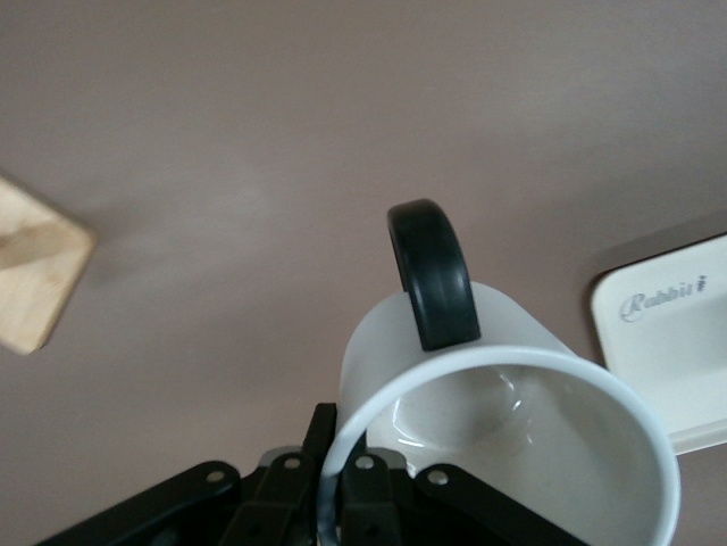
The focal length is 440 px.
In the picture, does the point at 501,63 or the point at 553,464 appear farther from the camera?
the point at 501,63

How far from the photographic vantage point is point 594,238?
43.8 cm

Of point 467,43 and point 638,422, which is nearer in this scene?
point 638,422

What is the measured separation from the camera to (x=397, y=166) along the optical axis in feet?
1.420

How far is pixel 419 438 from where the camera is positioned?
20.3 centimetres

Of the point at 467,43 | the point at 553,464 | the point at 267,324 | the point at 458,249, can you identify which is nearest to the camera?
the point at 458,249

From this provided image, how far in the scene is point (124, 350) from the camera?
0.490m

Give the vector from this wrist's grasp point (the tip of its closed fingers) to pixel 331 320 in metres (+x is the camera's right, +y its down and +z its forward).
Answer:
(-0.028, -0.017, 0.306)

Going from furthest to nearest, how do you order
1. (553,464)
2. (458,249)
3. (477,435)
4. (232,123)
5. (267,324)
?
1. (267,324)
2. (232,123)
3. (477,435)
4. (553,464)
5. (458,249)

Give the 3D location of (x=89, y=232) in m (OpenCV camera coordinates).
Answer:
(-0.292, -0.047, 0.458)

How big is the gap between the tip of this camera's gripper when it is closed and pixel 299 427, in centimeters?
35.9

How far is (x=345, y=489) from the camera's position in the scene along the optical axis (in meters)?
0.110

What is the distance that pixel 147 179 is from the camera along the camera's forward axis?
447mm

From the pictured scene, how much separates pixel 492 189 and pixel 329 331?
222 millimetres

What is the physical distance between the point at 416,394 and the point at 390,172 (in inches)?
11.13

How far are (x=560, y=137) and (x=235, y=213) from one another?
329 mm

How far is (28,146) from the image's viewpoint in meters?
0.446

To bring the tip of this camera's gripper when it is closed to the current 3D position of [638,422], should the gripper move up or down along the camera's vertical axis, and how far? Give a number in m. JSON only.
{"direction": "up", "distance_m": 0.022}

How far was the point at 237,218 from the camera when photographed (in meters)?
0.452

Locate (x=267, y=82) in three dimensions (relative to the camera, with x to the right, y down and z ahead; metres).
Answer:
(-0.096, -0.188, 0.422)

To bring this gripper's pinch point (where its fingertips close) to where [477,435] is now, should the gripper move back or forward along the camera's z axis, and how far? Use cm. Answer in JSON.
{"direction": "forward", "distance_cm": 3.6}

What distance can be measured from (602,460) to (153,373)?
47.3 cm

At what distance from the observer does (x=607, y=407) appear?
0.137 metres

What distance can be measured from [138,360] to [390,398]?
0.465m

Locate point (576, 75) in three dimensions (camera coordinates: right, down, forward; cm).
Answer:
(19.5, -18.8, 40.7)

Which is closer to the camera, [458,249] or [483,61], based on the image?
[458,249]

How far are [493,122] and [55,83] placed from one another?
0.432 meters
